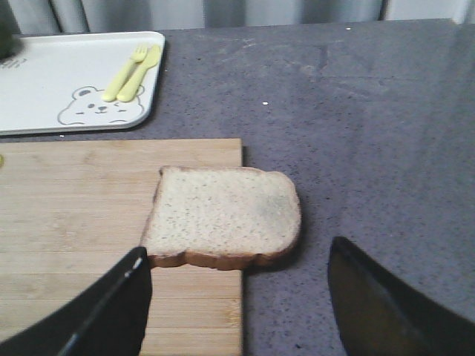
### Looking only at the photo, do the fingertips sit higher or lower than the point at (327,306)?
higher

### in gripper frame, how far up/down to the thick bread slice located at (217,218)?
83 mm down

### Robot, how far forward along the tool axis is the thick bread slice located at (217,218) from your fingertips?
188 mm

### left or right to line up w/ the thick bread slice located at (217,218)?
left

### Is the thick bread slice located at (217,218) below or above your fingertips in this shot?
above

